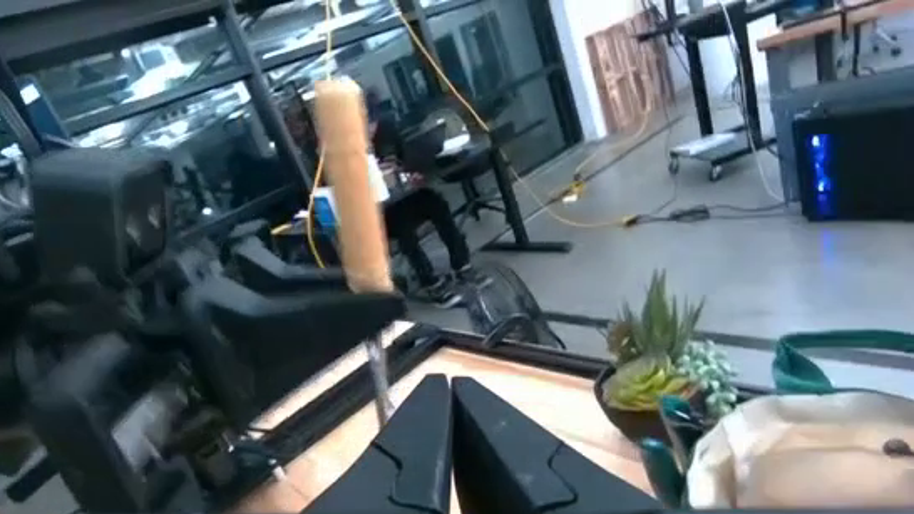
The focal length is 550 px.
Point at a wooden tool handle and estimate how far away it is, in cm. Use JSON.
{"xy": [340, 106], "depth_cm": 19.2}
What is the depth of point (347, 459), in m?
0.671
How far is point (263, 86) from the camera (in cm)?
340.8
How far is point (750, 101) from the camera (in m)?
3.417
